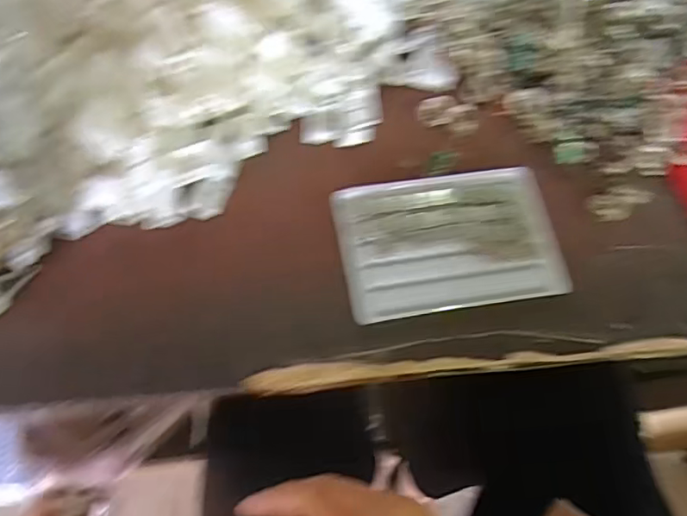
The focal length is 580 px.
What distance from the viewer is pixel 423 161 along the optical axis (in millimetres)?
399

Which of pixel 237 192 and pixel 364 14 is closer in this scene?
pixel 237 192

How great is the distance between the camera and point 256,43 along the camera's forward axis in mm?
380

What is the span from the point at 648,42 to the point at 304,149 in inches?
10.61

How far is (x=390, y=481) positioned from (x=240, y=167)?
0.575m

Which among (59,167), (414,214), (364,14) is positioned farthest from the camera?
(364,14)

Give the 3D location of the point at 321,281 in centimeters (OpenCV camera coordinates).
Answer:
(-1.4, 1.5, 37.0)

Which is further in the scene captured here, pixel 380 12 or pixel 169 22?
pixel 380 12

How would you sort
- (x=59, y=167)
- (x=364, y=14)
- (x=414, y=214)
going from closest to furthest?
(x=59, y=167) → (x=414, y=214) → (x=364, y=14)

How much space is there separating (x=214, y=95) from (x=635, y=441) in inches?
16.68

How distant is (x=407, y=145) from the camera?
1.336 ft

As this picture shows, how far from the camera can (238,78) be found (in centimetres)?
38.1

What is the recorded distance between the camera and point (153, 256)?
1.220ft

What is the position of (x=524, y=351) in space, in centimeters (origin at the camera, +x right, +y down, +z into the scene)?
(11.0, 5.7, 35.6)

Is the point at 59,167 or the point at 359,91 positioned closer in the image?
the point at 59,167

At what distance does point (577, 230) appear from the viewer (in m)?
0.397

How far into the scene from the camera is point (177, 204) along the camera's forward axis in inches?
14.85

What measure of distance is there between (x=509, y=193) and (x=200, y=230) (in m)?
0.205

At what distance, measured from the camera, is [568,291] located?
1.197 ft

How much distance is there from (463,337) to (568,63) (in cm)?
20.7

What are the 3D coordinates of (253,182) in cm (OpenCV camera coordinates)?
(-6.0, -5.0, 38.9)

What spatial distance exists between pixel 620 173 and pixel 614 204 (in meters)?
0.029

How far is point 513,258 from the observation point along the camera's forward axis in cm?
37.1
